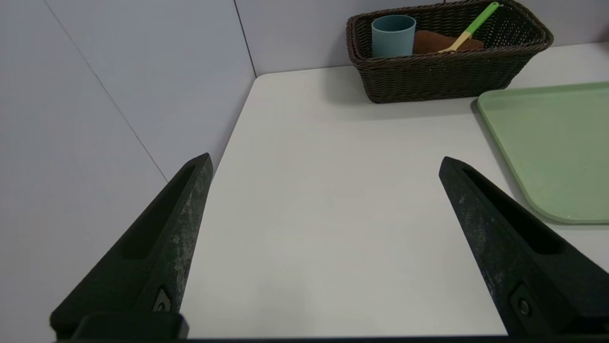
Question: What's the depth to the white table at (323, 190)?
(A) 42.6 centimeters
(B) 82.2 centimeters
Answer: (A) 42.6 centimeters

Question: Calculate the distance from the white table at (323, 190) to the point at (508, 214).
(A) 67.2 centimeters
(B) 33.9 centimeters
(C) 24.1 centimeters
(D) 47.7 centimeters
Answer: (B) 33.9 centimeters

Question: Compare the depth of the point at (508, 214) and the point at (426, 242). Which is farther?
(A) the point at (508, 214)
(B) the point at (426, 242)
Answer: (B) the point at (426, 242)

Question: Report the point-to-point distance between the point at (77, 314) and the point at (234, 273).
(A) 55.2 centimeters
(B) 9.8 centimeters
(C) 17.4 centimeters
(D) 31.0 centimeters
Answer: (D) 31.0 centimeters

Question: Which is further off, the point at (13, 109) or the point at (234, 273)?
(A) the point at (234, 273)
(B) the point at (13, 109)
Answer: (A) the point at (234, 273)

